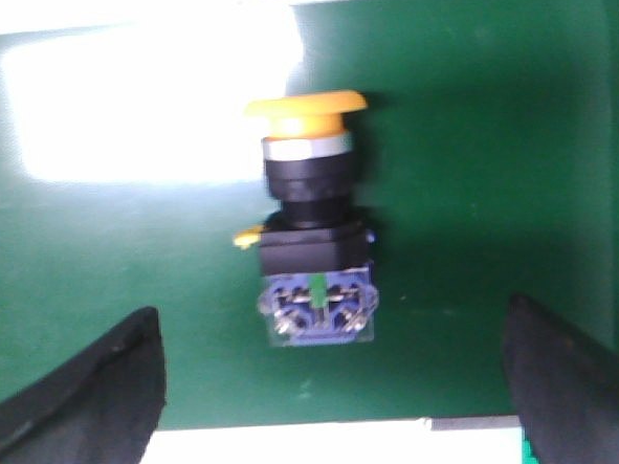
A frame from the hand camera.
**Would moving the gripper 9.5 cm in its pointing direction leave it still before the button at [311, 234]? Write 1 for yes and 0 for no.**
0

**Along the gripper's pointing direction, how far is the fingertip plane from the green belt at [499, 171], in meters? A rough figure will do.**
Approximately 0.08 m.

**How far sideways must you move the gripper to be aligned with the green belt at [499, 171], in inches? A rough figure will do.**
2 in to the right.

